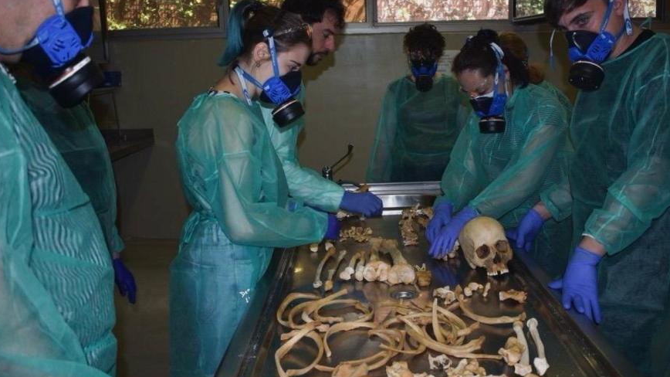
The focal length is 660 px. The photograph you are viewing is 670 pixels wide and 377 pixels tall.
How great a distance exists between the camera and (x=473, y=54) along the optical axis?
277cm

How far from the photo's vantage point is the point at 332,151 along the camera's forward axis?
6414mm

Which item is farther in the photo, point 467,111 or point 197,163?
point 467,111

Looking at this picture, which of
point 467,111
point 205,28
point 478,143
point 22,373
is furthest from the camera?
point 205,28

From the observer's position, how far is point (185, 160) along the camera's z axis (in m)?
2.26

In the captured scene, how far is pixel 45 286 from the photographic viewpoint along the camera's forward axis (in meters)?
1.17

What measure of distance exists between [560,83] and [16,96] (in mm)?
5541

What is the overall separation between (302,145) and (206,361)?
4.22 metres

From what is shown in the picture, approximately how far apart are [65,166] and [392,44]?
520 cm

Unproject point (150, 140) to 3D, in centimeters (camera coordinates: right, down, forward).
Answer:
(-175, -45, 630)

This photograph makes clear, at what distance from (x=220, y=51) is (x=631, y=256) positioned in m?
4.80

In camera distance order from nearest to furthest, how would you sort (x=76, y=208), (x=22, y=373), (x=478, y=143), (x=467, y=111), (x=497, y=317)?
(x=22, y=373)
(x=76, y=208)
(x=497, y=317)
(x=478, y=143)
(x=467, y=111)

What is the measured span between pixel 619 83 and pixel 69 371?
1.89 m

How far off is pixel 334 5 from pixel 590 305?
197cm

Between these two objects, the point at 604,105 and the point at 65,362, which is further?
the point at 604,105

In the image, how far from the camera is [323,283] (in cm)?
219

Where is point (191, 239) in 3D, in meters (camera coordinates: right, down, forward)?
(-0.52, 0.18, 2.38)

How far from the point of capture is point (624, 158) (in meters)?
2.19

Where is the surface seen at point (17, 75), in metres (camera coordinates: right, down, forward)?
(-1.39, -0.49, 2.91)

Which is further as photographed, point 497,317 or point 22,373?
point 497,317

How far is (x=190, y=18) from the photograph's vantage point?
20.5 ft

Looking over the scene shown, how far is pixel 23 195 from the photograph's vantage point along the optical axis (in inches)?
41.6

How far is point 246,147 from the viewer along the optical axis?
6.95 ft
